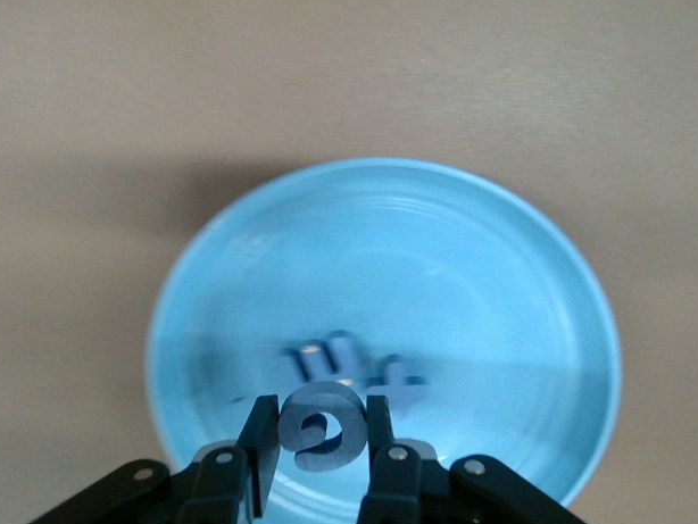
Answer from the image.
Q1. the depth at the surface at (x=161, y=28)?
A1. Roughly 17.9 centimeters

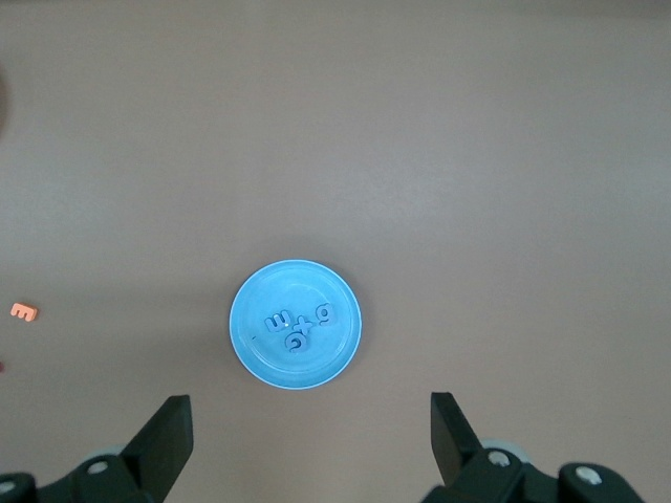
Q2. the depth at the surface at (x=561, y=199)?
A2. Roughly 63.4 centimeters

